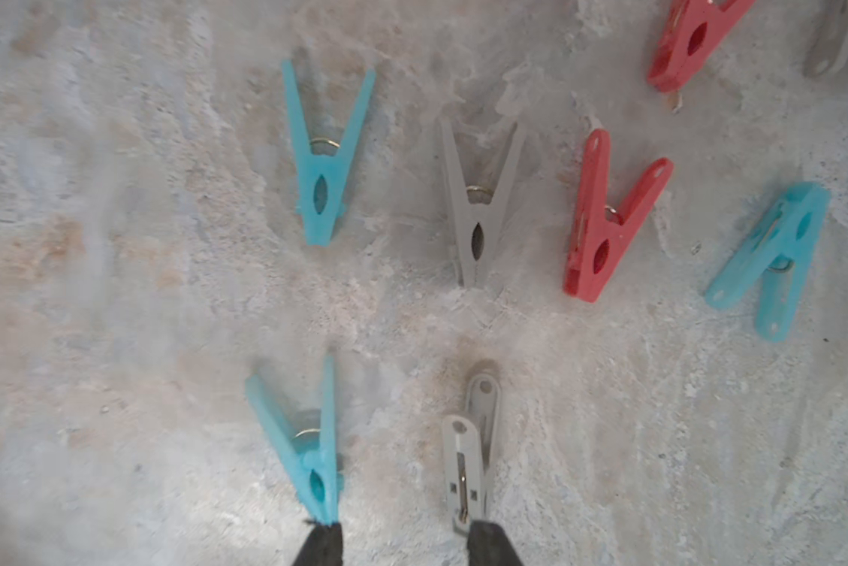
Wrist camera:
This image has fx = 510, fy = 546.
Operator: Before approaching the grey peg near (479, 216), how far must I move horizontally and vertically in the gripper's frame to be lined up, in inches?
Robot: right by 1 inch / up by 1 inch
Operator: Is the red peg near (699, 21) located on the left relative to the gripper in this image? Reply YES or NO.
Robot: NO
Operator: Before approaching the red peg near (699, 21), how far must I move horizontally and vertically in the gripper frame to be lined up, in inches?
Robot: right by 4 inches, up by 3 inches
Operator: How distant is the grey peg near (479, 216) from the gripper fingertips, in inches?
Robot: around 4 inches
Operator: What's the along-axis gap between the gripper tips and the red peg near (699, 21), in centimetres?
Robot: around 13 centimetres
